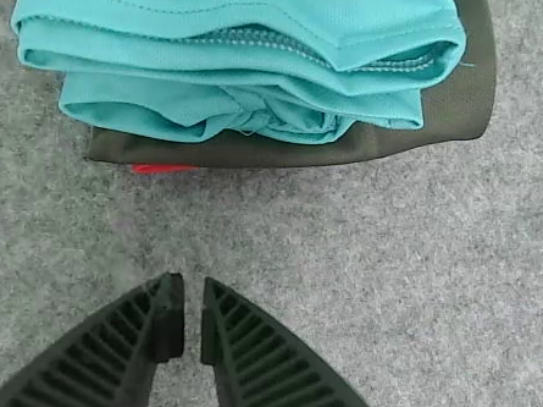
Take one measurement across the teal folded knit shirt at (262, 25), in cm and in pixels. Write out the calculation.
Physical span ≈ 14.4 cm
Opposite edges: (11, 25), (461, 25)
Apparent span = 461 - 11 = 450 px
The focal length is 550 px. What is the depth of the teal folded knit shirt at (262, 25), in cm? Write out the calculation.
Distance = focal length × physical span / apparent span = 550 × 14.4 / 450 = 17.6 cm
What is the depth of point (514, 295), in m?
0.26
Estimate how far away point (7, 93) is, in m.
0.22
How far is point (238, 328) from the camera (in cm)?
11.4
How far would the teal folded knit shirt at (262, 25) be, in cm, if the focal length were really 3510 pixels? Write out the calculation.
Distance = focal length × physical span / apparent span = 3510 × 14.4 / 450 = 112.3 cm
